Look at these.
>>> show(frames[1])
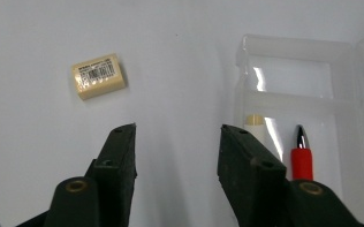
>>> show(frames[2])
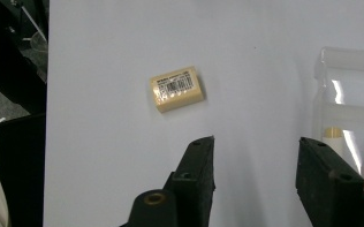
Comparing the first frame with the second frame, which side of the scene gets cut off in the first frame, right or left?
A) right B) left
B) left
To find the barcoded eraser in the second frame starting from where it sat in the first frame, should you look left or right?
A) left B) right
B) right
